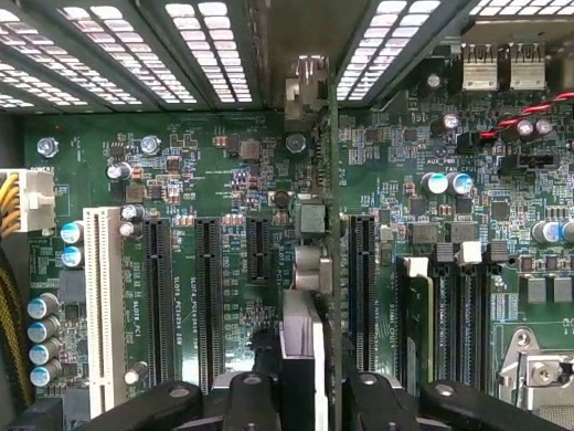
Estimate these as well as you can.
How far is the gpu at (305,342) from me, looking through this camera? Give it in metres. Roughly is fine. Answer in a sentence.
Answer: From where the picture was taken, the gpu at (305,342) is about 0.12 m away.
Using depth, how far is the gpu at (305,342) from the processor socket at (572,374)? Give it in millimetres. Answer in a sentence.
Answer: Between the gpu at (305,342) and the processor socket at (572,374), the distance is 130 mm.
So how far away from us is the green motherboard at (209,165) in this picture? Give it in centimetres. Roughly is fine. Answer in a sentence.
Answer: The estimated depth of the green motherboard at (209,165) from the camera is 17 cm.
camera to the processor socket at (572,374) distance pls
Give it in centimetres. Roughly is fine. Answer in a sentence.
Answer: Looking through the camera, the processor socket at (572,374) is about 18 cm away.
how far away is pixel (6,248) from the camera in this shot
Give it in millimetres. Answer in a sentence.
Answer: Pixel (6,248) has a depth from the camera of 159 mm.
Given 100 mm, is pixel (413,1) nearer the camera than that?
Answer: yes
